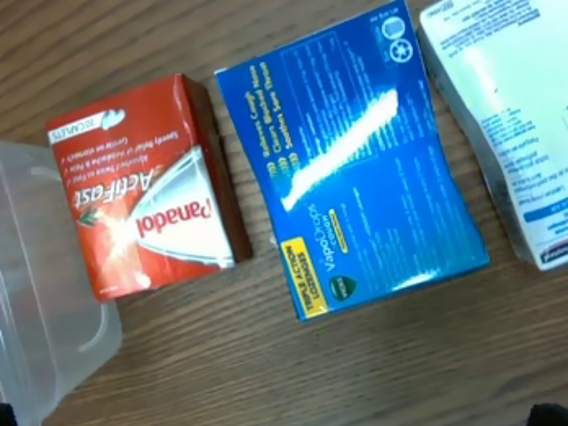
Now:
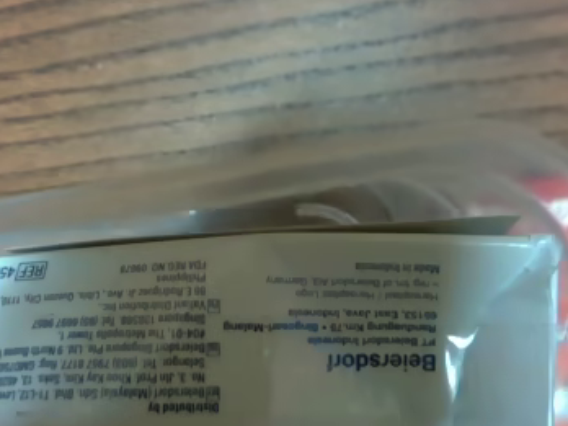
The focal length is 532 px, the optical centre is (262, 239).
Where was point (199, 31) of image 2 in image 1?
out of view
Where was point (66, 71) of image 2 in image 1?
out of view
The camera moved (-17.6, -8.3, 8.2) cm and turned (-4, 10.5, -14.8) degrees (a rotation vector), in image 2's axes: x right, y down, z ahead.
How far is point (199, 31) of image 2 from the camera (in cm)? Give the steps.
Same point in image 1: out of view, so can't triangulate
Depth ≈ 16.1 cm
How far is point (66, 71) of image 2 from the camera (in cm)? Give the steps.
Same point in image 1: out of view, so can't triangulate
Depth ≈ 16.6 cm
